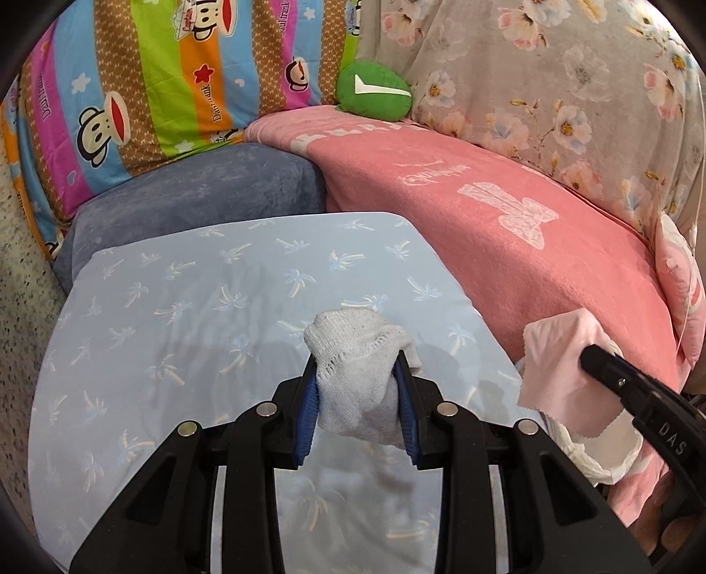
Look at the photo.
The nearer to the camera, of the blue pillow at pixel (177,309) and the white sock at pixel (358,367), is the white sock.
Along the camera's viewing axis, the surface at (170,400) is 8 in out.
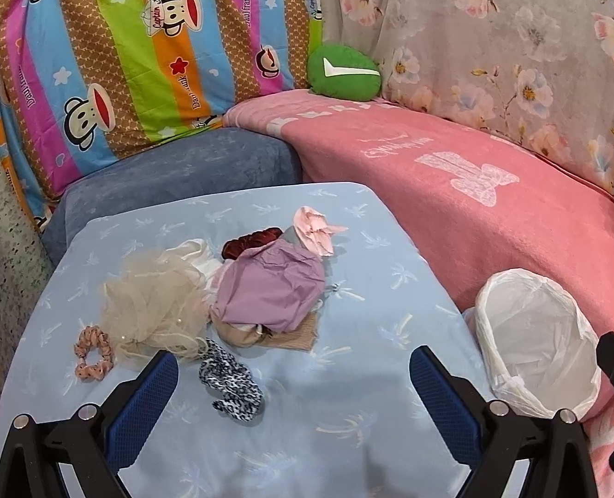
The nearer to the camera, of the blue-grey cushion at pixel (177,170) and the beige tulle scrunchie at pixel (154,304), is the beige tulle scrunchie.
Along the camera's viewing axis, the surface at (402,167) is 22 in out.
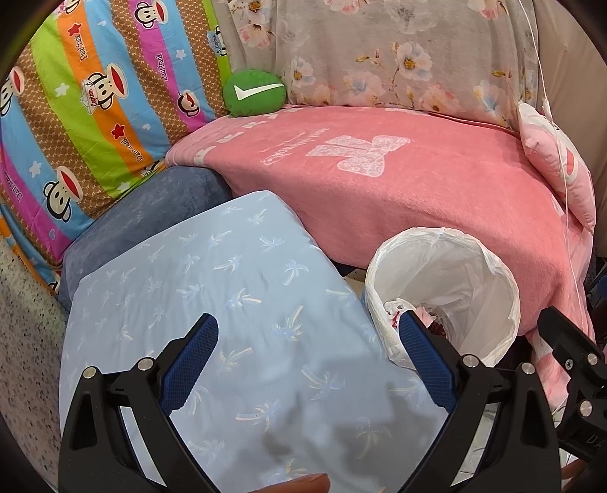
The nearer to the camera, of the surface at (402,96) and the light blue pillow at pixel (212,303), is the light blue pillow at pixel (212,303).
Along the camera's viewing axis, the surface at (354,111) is 34 in out.
